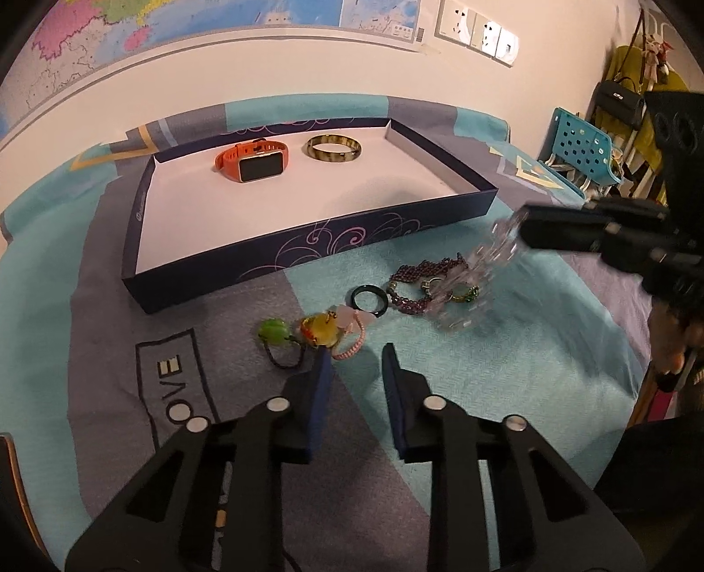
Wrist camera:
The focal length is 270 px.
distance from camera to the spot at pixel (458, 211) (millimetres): 210
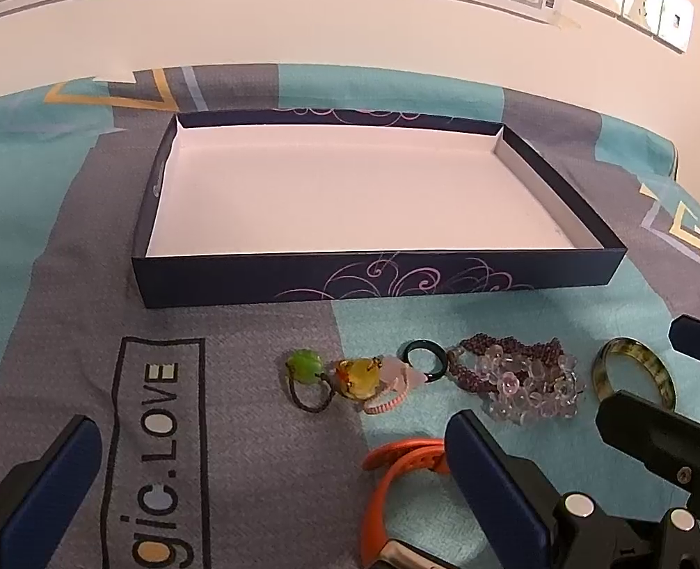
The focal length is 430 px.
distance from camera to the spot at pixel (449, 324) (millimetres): 216
